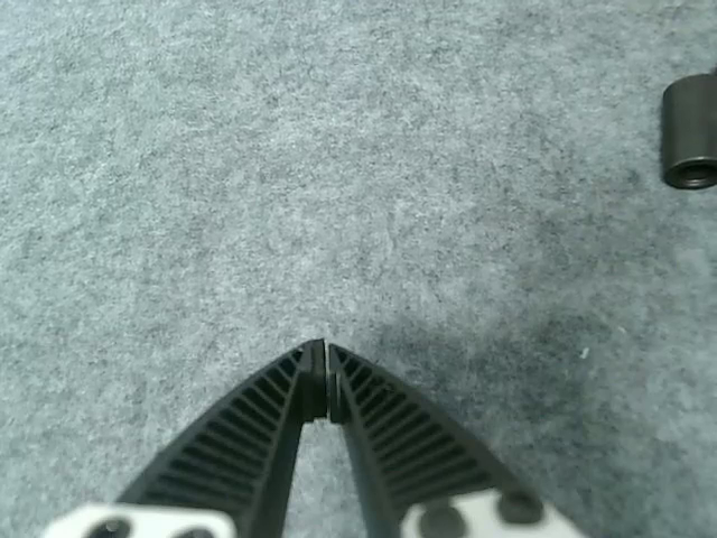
The depth of the surface at (669, 421) is 6 in.
In this image, the surface at (659, 400) is behind the surface at (440, 520) by roughly 3 in.
The camera sees the surface at (658, 411) at a depth of 6 in.
The depth of the surface at (654, 335) is 7 in.
In this image, the depth of the surface at (625, 398) is roughly 6 in.
The direct distance between the surface at (440, 520) and the surface at (669, 421) works out to 5 in.
Straight-line distance, the surface at (625, 398) to the surface at (654, 335): 1 in.
